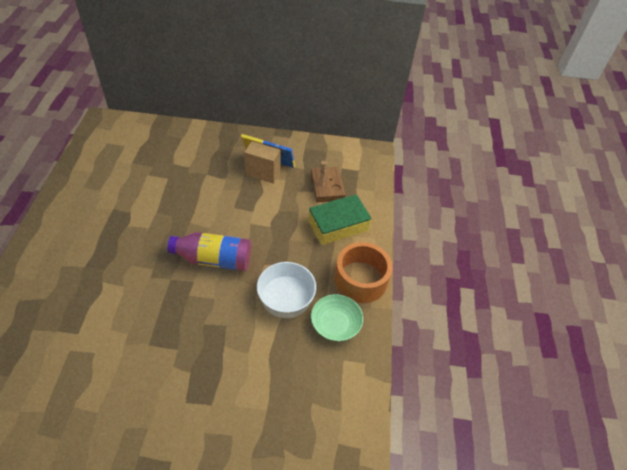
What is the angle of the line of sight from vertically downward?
38 degrees

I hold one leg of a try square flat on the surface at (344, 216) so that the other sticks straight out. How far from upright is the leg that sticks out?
0 degrees

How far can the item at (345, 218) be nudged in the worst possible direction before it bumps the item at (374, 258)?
5cm

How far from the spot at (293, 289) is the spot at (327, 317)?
8cm

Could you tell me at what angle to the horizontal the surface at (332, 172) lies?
0 degrees

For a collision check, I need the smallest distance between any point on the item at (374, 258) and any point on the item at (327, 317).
1cm

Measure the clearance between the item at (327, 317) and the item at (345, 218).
12cm

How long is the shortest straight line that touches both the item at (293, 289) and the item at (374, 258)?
4cm

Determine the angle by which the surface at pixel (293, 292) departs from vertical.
90 degrees

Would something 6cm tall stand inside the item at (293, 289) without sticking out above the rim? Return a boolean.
false

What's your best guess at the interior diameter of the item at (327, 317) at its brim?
8cm

